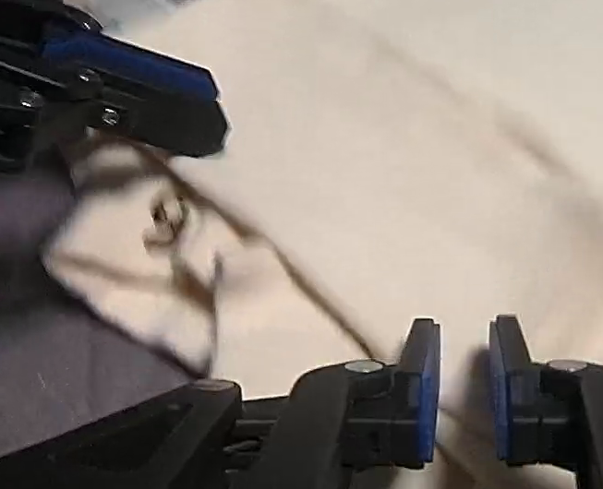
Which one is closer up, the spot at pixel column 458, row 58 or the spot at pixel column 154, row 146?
The spot at pixel column 154, row 146.

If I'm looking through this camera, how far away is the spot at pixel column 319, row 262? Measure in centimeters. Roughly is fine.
Approximately 19 centimetres.

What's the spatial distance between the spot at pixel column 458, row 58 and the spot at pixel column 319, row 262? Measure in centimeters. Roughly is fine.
Approximately 12 centimetres.

